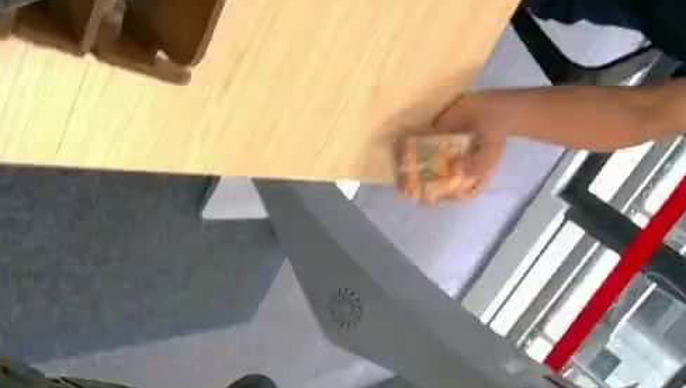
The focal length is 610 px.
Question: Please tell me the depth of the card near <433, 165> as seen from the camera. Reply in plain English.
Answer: The card near <433, 165> is at a depth of 573 millimetres.

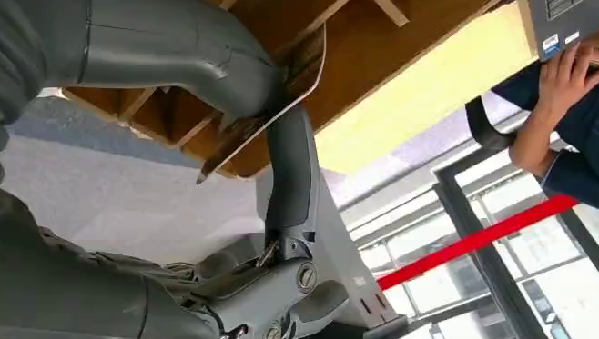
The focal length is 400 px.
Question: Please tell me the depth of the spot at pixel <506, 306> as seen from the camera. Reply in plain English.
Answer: The spot at pixel <506, 306> is at a depth of 2519 millimetres.

